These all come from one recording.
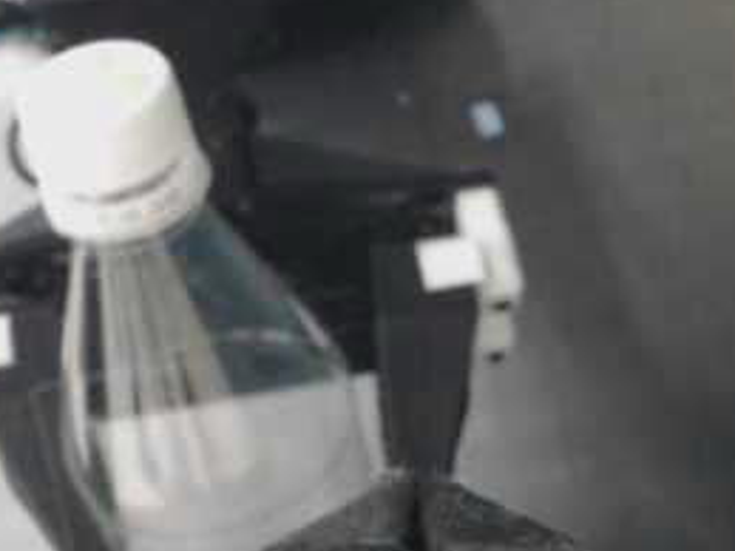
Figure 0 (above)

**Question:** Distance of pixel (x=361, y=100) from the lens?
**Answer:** 28.4 inches

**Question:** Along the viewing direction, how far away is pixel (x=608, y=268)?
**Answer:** 24.1 inches

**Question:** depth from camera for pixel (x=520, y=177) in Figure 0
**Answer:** 26.1 inches

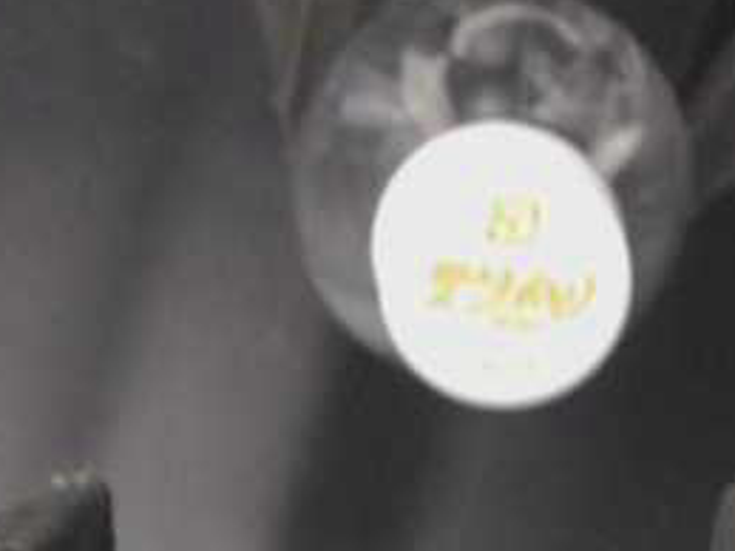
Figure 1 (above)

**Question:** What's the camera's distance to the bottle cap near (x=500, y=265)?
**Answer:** 8.8 inches

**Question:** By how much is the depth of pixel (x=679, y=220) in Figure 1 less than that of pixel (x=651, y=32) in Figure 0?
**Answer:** 16.0 inches

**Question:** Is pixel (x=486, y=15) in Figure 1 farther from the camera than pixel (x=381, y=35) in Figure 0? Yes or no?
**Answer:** no

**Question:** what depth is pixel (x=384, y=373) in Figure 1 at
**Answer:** 17.1 inches

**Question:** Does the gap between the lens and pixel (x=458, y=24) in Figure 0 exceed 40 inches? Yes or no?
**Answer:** no

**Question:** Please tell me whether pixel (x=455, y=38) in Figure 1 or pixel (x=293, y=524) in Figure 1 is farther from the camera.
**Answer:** pixel (x=293, y=524) in Figure 1

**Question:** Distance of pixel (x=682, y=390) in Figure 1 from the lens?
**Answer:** 17.0 inches

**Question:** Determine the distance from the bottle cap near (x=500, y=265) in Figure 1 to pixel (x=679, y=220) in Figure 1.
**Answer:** 3.6 inches

